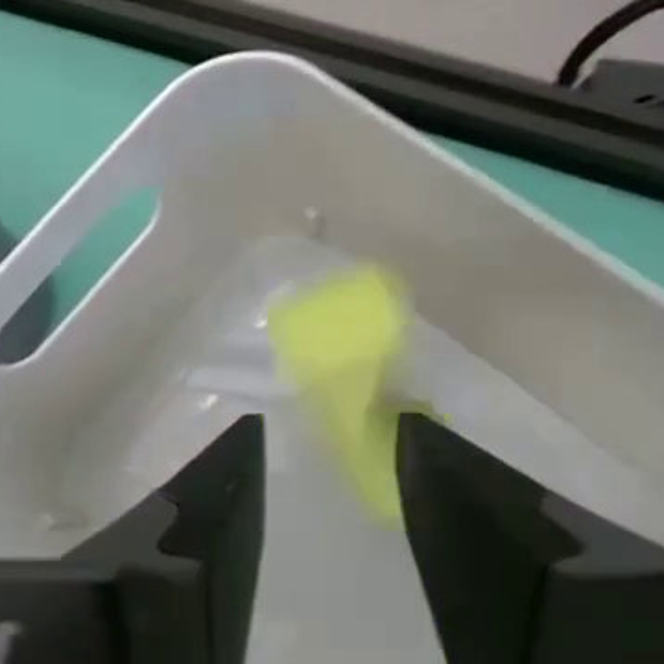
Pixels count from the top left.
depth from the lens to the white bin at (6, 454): 16 cm.
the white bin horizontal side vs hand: Left.
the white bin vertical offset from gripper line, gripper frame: 3 cm down.
